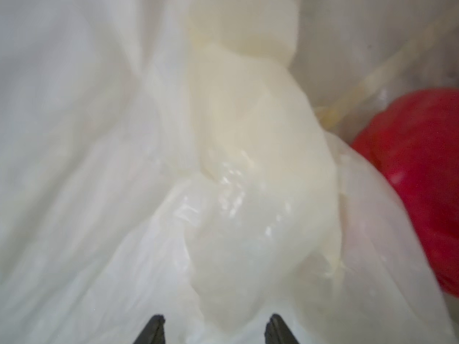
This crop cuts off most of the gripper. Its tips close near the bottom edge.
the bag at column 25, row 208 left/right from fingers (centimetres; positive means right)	-14.2
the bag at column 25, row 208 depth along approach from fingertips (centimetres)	9.4
